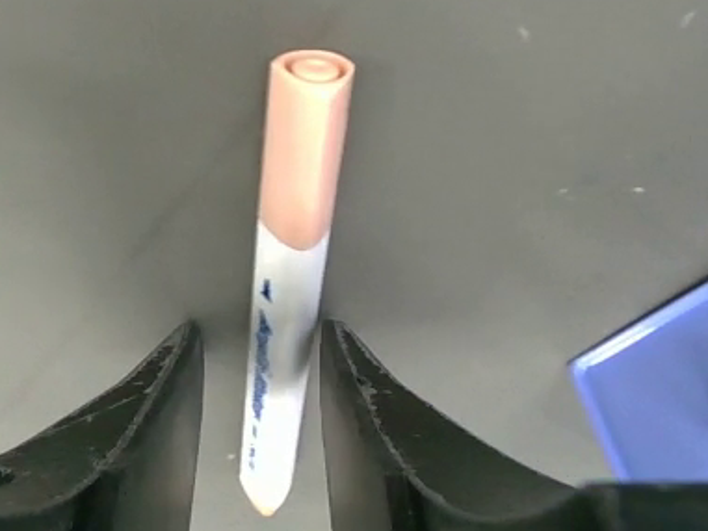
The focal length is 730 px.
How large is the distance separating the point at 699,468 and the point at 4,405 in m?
0.143

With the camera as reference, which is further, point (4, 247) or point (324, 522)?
point (324, 522)

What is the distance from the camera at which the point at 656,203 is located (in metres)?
0.146

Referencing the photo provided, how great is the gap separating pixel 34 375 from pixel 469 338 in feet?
0.309

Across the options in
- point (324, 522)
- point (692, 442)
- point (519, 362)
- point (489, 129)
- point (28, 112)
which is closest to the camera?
point (28, 112)

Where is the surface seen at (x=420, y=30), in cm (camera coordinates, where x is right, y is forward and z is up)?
(1.0, 10.9, 3.5)

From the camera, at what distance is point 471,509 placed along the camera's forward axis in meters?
0.067

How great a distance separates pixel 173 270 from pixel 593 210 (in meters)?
0.081

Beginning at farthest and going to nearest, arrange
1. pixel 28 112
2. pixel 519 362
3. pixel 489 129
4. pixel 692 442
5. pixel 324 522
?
pixel 324 522, pixel 519 362, pixel 692 442, pixel 489 129, pixel 28 112

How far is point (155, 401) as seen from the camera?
0.100 metres

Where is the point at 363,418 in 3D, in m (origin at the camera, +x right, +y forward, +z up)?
(0.001, 0.098, -0.020)

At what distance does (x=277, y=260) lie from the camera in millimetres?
128

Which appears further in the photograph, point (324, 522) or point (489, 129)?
point (324, 522)

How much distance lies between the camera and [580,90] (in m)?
0.123

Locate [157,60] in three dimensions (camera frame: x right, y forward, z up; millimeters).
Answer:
(-29, 104, 30)

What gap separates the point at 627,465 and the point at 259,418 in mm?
79

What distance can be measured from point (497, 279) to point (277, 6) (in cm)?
7.6

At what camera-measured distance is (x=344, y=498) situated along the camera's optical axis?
104 mm

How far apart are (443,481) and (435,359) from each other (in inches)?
3.59

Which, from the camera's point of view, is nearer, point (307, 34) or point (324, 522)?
point (307, 34)

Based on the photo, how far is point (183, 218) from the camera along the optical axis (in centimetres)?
12.6

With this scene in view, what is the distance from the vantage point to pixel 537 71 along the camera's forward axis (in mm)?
119

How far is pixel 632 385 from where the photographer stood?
0.169m
